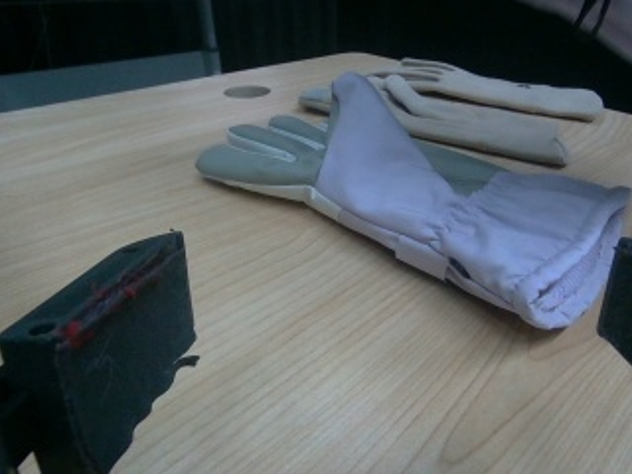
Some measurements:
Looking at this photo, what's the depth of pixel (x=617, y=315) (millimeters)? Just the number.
81
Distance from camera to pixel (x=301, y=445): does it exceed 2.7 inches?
Yes
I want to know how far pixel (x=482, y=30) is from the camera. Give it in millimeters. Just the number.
659
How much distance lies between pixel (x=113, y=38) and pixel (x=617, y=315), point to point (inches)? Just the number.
49.1
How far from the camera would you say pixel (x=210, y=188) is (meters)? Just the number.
0.287
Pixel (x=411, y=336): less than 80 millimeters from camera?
No
